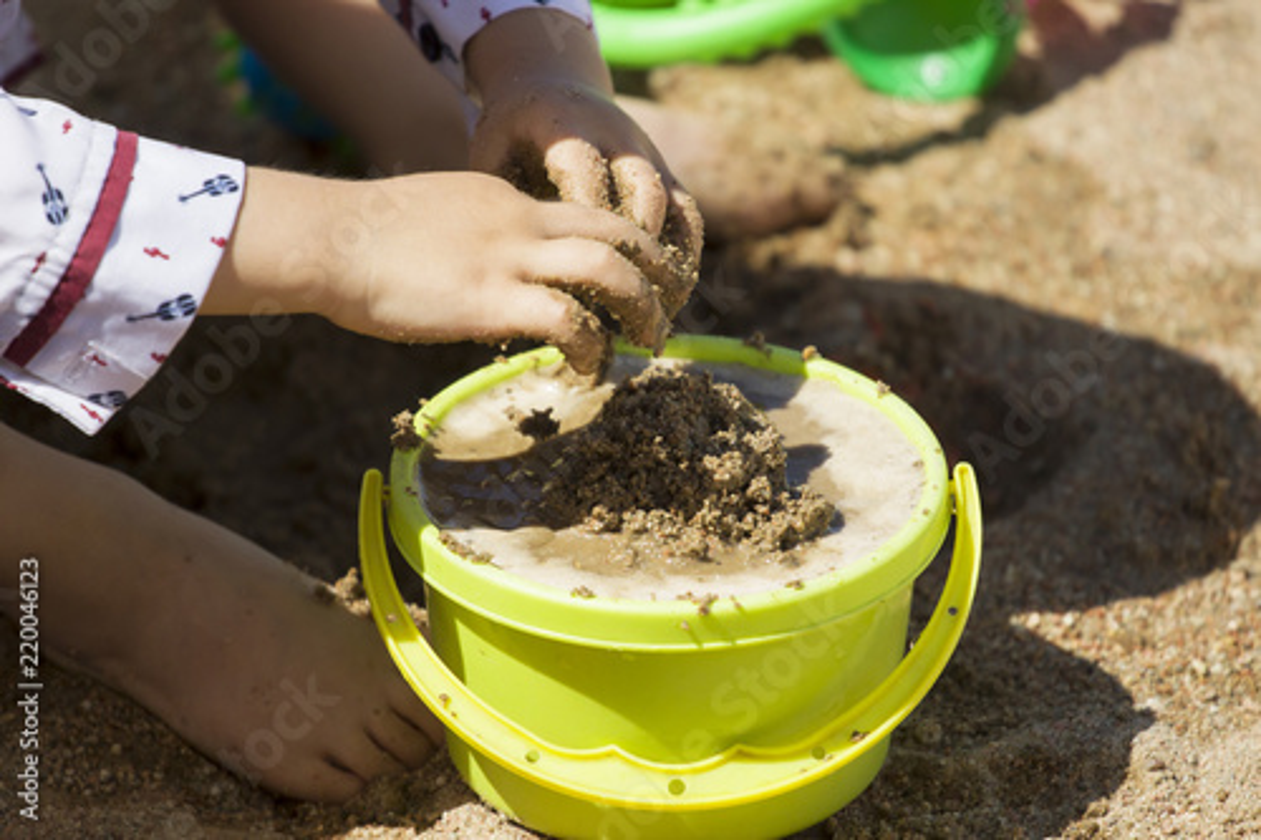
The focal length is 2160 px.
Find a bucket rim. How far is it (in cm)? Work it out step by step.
Pixel: (672, 614)
Edges: (399, 543), (949, 518)
Apparent size = √((949 − 399)² + (543 − 518)²) = 551 px
Real size ≈ 16.2 cm
Distance from the camera = focal length × real size ÷ apparent size = 2160 × 16.2 ÷ 551 = 63.5 cm
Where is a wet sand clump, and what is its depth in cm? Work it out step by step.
Pixel: (682, 470)
Edges: (556, 452), (833, 508)
Apparent size = √((833 − 556)² + (508 − 452)²) = 283 px
Real size ≈ 8.8 cm
Distance from the camera = focal length × real size ÷ apparent size = 2160 × 8.8 ÷ 283 = 67.2 cm
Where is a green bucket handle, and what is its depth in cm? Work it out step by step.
Pixel: (677, 778)
Edges: (424, 702), (929, 687)
Apparent size = √((929 − 424)² + (702 − 687)²) = 505 px
Real size ≈ 15.5 cm
Distance from the camera = focal length × real size ÷ apparent size = 2160 × 15.5 ÷ 505 = 66.3 cm
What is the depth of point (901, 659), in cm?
70.2
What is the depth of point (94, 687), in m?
0.756
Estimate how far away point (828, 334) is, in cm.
93.3
